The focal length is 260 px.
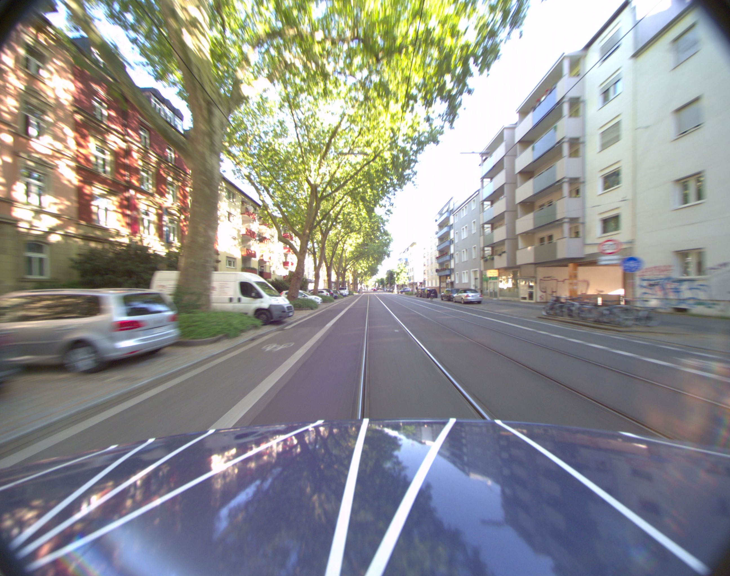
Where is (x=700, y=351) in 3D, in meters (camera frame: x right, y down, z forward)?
(8.85, 1.61, 6.79)

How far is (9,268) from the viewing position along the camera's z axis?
11.7 m

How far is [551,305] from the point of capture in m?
13.2

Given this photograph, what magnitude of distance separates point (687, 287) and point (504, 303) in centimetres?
1265

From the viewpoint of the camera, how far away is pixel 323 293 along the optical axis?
3372 centimetres

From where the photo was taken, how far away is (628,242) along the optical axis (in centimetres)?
1484

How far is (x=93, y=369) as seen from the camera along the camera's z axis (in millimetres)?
4834

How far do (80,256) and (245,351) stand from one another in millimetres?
15722

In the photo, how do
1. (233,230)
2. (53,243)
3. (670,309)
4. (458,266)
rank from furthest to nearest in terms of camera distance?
(458,266), (233,230), (53,243), (670,309)

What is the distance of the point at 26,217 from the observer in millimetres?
12773

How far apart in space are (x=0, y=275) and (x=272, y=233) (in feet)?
114

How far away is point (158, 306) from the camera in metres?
6.13

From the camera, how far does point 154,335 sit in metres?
5.68

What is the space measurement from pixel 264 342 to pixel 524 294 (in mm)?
24886

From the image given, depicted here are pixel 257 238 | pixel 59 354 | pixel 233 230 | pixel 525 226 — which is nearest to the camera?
pixel 59 354

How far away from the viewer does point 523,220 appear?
22.3 m

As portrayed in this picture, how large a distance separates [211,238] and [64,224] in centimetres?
1281

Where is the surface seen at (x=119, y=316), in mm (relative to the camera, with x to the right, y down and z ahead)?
(-4978, 522, 5164)

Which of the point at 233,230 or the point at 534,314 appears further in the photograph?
the point at 233,230

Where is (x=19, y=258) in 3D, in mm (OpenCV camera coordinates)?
(-16942, -1582, 12522)

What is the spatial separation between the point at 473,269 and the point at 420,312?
2405 centimetres

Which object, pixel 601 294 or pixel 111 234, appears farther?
pixel 601 294

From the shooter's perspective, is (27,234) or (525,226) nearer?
(27,234)
